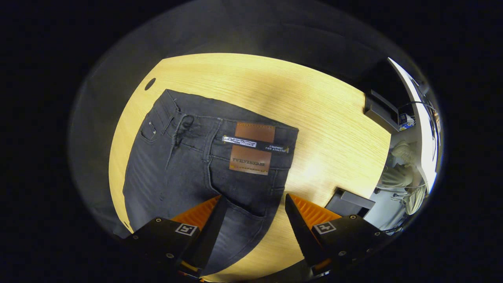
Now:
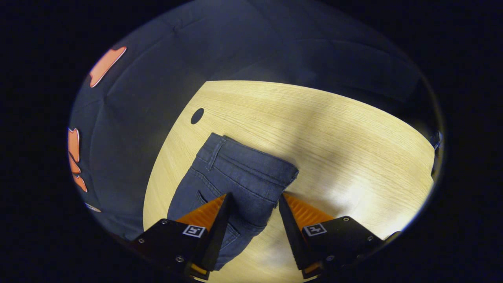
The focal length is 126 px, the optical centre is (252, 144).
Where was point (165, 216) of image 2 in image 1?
[124, 178]
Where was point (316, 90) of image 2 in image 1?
[236, 55]
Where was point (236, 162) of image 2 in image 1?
[169, 104]
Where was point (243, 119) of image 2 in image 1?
[181, 79]
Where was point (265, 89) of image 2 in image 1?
[201, 58]
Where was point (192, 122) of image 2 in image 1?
[146, 88]
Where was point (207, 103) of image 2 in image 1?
[161, 73]
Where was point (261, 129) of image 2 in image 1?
[190, 83]
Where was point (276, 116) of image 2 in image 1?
[202, 73]
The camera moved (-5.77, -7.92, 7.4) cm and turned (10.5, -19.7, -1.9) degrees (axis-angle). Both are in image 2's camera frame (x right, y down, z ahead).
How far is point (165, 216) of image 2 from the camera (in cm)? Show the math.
In image 1: (124, 178)
Lens distortion: too large to triangulate
Depth by eye ≈ 24.2 cm
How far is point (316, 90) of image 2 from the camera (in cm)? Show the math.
In image 1: (236, 55)
Lens distortion: too large to triangulate
Depth by eye ≈ 17.7 cm
